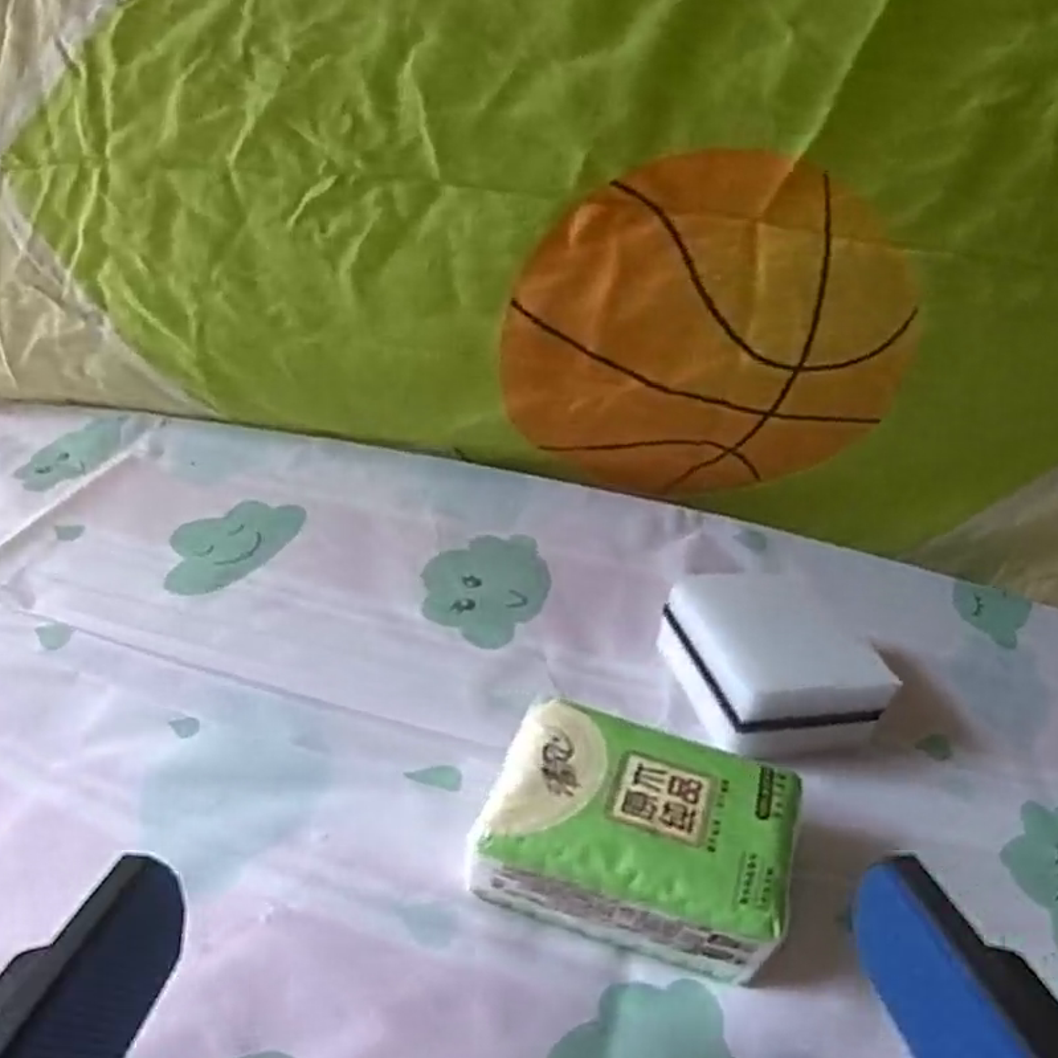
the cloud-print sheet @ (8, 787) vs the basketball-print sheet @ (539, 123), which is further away the basketball-print sheet
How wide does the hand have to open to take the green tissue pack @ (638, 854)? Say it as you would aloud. seven centimetres
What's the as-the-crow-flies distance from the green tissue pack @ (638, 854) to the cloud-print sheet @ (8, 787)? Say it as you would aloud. sixteen centimetres
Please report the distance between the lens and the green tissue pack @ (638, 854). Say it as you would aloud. sixteen centimetres
